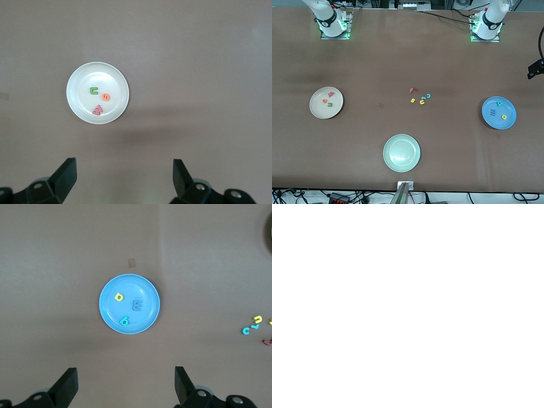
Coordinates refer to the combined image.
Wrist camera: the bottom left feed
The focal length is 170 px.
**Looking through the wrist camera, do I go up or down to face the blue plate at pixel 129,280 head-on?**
Up.

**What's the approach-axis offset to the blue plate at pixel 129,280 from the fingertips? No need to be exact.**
About 39 cm.

